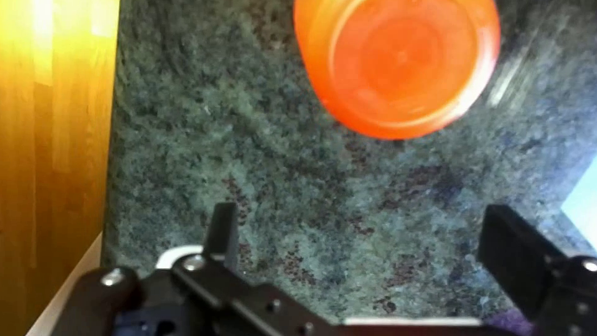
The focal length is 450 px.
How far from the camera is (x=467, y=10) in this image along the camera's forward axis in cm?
13.1

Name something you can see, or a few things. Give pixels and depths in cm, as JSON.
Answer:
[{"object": "orange cup", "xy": [404, 56], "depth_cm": 13.8}]

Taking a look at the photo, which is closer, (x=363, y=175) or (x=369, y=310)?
(x=363, y=175)

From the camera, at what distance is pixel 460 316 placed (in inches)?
11.72

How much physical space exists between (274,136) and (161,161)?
0.220 feet

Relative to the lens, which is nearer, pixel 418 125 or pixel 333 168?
pixel 418 125

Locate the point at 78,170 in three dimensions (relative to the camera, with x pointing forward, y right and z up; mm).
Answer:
(1373, -686, -9)

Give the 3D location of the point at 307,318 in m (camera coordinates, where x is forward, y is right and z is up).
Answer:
(0.088, 0.002, -0.029)

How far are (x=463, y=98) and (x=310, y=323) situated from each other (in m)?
0.091

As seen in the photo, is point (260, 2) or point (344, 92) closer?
point (344, 92)

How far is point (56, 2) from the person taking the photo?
3.723 feet

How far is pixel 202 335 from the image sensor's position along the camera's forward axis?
0.113 metres

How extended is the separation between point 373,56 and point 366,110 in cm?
1.7

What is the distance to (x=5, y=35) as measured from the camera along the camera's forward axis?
1.183 m

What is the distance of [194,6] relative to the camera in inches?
8.45

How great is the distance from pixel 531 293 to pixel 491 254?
0.078 ft

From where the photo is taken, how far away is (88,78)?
122.7cm

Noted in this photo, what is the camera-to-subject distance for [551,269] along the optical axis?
12.5 centimetres
